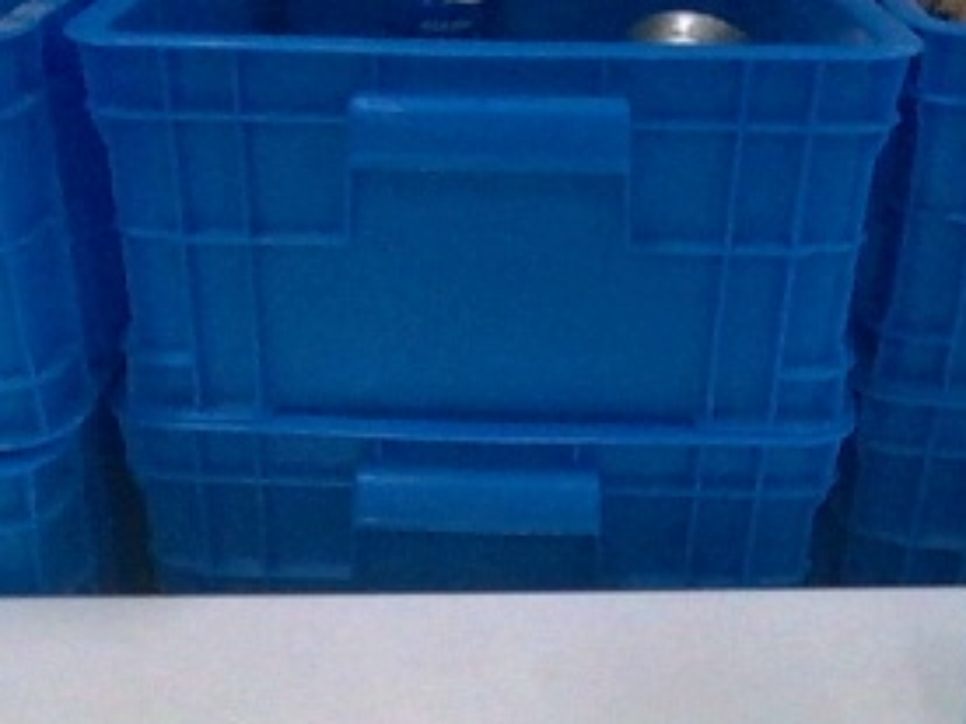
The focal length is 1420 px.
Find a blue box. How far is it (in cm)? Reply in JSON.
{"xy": [544, 222], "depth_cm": 54.6}
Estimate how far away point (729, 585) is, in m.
0.634
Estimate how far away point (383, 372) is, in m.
0.585
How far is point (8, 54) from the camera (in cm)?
49.4
